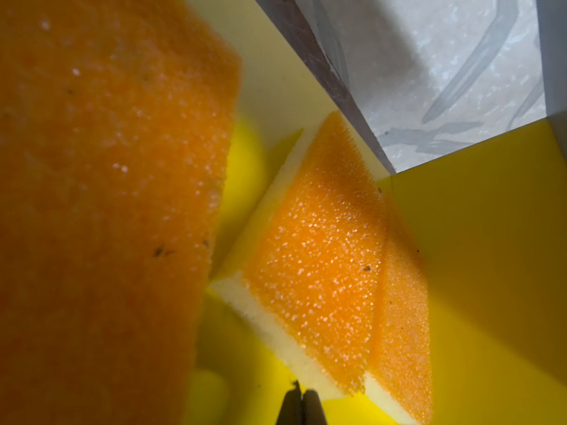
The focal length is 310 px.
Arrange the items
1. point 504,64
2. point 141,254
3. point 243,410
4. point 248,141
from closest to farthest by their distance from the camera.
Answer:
1. point 141,254
2. point 243,410
3. point 248,141
4. point 504,64

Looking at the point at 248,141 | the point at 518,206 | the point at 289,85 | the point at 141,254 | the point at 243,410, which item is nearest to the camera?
the point at 141,254

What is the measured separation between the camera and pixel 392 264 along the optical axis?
0.587 feet

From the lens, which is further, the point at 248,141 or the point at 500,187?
the point at 500,187

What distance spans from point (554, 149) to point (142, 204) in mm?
260

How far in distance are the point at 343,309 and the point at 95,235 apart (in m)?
0.093

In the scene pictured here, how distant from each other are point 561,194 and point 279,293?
0.676ft

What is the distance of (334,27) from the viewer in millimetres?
296

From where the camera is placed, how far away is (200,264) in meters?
0.079

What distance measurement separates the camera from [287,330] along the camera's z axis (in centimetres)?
10.1

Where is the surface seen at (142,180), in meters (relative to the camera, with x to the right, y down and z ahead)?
(-0.032, -0.007, 0.073)

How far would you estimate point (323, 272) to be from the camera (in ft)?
0.398

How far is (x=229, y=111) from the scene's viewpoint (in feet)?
0.330

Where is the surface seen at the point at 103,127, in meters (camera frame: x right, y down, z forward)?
(-0.038, -0.017, 0.070)

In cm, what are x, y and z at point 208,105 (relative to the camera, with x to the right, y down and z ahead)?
(-2.2, -2.9, 9.4)

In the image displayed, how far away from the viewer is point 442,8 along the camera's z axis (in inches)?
10.64

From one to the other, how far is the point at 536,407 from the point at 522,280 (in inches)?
2.69

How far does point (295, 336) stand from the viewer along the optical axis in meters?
0.102

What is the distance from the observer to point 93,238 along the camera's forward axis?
63 mm

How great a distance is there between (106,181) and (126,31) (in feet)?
0.122

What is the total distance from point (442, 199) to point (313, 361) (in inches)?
7.46

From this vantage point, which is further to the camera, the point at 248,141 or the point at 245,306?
the point at 248,141

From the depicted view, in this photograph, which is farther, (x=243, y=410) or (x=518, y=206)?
(x=518, y=206)
